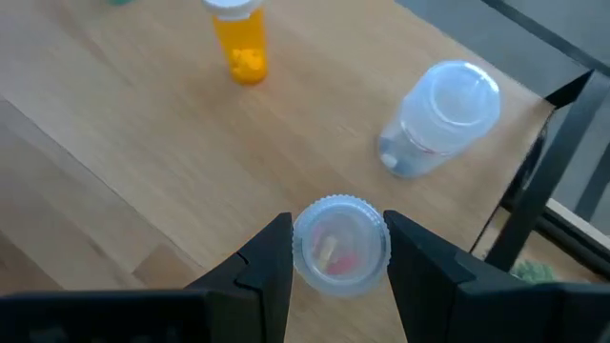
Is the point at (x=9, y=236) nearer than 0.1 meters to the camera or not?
no

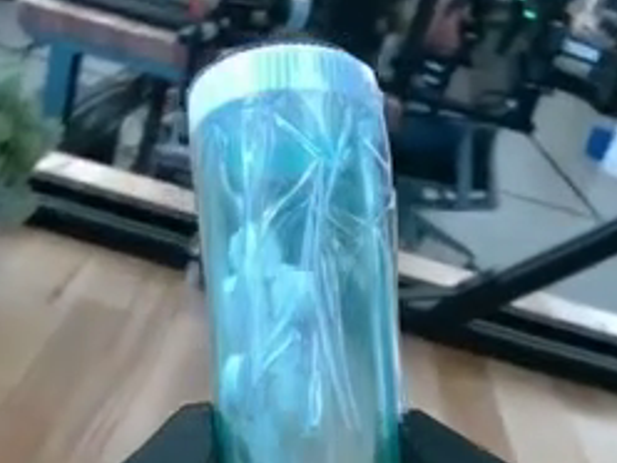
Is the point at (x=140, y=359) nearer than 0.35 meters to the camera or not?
no

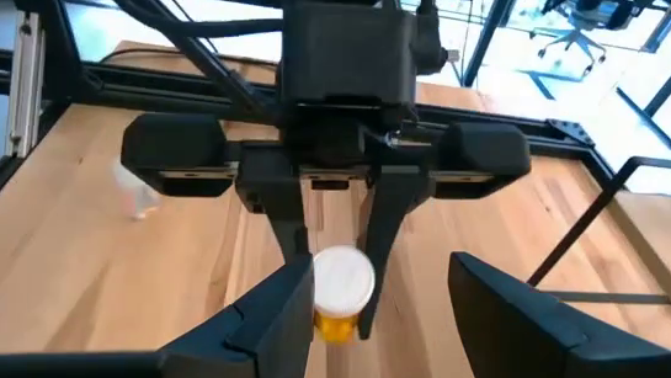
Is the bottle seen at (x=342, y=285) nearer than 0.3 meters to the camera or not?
yes

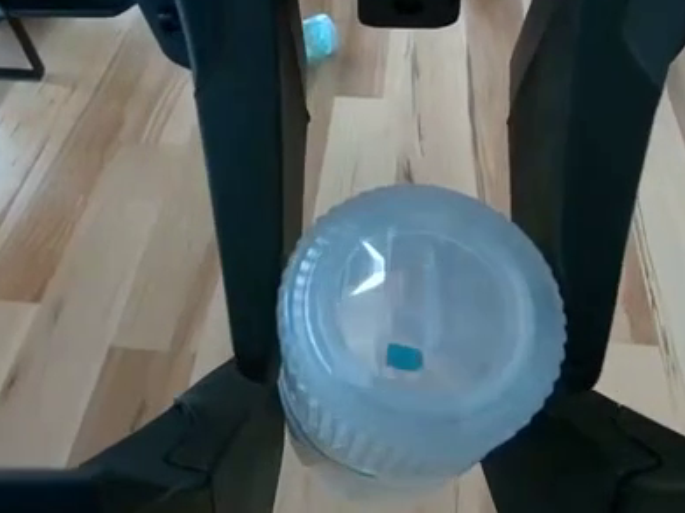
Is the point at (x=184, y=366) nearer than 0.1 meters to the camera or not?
no

